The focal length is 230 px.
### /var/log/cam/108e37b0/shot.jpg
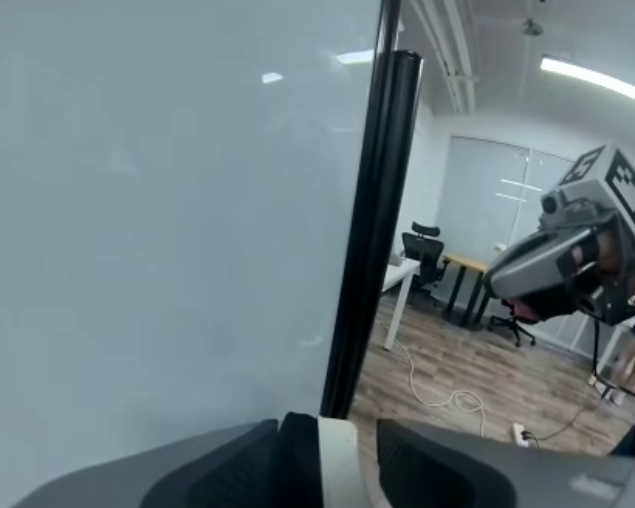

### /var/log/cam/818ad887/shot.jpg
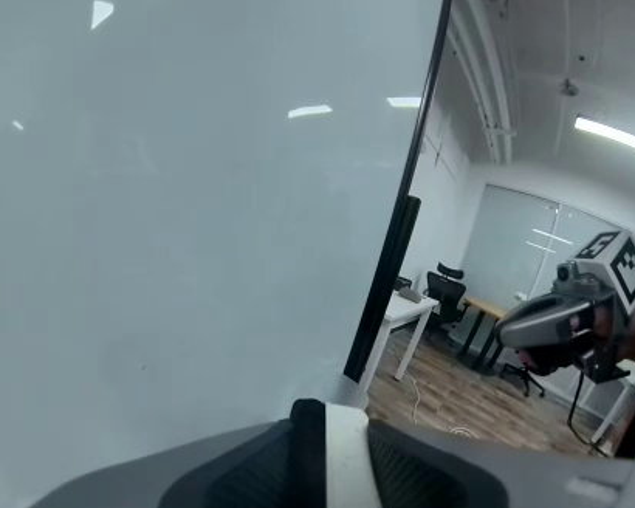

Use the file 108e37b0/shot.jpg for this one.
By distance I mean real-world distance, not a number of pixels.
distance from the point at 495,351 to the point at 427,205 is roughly 1.932 metres
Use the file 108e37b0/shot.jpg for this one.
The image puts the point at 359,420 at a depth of 1.094 metres.
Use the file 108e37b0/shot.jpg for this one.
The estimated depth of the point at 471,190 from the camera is 2.744 metres.
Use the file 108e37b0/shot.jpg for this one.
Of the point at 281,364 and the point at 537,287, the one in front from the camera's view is the point at 281,364.
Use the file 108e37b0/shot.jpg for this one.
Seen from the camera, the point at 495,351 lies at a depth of 1.915 metres.
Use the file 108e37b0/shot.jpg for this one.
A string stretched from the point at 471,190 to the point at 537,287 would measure 3.266 metres.
